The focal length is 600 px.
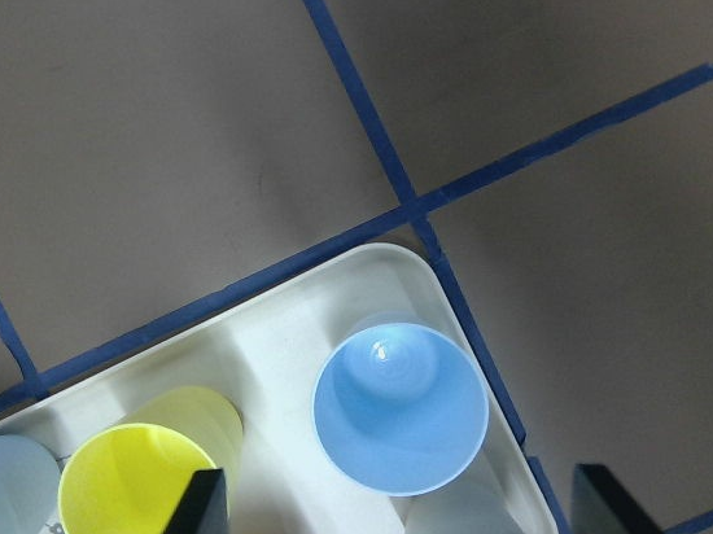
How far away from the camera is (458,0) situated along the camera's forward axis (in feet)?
1.051

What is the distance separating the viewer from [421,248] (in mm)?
335

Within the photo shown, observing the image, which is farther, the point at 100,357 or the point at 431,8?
the point at 100,357

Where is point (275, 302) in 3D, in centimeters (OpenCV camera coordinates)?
(-4.5, 2.0, 33.6)

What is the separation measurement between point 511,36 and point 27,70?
0.262m

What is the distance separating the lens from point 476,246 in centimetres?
33.5

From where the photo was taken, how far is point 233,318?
0.337 m

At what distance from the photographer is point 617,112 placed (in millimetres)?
326

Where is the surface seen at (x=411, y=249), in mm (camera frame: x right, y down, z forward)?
(31, -10, 336)

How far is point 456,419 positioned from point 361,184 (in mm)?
134

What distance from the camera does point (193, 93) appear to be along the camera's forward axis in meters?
0.326

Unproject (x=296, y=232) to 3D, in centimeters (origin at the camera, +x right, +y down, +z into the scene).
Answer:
(-3.4, -1.9, 33.5)

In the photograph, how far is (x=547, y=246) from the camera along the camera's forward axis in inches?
13.19

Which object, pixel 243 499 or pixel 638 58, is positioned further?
pixel 243 499

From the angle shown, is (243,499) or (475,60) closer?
(475,60)

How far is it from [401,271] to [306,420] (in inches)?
4.00

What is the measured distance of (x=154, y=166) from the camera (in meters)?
0.331

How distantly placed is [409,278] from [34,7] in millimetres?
250

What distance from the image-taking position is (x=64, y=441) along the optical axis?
345mm

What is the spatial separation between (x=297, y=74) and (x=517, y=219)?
0.144 m

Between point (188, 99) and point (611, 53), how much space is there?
0.751 ft
